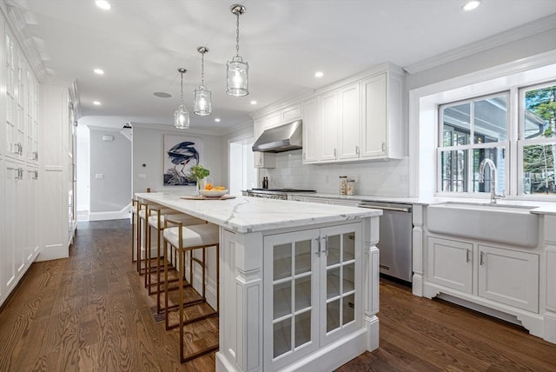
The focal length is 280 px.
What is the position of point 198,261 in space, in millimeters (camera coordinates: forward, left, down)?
(2332, 658, 622)

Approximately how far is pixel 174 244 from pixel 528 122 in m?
3.38

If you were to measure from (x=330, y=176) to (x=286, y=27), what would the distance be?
2407mm

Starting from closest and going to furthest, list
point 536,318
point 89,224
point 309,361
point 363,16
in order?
point 309,361 < point 536,318 < point 363,16 < point 89,224

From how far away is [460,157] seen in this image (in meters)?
3.22

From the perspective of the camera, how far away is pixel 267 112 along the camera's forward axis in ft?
17.6

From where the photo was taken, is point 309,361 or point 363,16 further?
point 363,16

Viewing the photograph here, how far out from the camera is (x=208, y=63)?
10.6ft

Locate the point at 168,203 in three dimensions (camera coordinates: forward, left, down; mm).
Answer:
(2182, 851, 138)

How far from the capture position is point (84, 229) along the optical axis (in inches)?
235

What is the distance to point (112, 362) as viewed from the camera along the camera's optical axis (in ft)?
5.25

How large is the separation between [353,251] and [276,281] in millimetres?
564

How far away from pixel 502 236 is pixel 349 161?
1964mm

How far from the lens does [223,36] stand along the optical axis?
2562mm

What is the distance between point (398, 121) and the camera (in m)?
3.34

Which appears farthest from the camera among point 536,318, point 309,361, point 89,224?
point 89,224

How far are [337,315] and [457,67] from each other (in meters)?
2.77

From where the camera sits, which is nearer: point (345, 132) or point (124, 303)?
point (124, 303)

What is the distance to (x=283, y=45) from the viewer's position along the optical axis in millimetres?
2781

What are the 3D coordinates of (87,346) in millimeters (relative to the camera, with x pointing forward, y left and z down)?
(1761, 1192, 1002)

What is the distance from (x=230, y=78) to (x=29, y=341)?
226 centimetres

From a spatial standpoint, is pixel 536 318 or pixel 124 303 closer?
pixel 536 318

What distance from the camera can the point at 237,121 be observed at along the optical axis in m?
6.49
